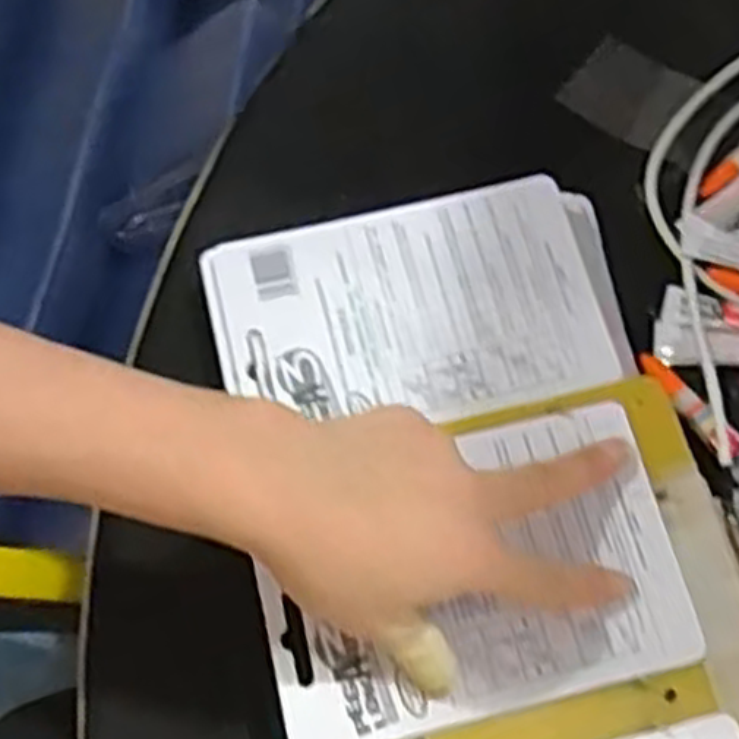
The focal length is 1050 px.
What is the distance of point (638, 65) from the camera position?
54.2 cm

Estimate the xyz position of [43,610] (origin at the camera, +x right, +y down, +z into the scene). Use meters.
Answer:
(-0.176, 0.131, 0.573)

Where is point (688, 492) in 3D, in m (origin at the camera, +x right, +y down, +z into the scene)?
(0.132, 0.051, 0.426)

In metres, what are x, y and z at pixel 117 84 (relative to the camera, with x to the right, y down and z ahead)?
(-0.158, -0.179, 0.670)

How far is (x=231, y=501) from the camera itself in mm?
323

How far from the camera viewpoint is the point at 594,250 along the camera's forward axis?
0.503 metres

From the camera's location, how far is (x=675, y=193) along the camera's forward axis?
516 millimetres

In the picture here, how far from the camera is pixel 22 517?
582 millimetres

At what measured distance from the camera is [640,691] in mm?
395

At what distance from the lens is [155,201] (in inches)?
25.01

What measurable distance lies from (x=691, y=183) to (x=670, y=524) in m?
0.184

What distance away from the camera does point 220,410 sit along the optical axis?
336 millimetres

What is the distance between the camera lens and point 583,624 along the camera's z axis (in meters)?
0.407
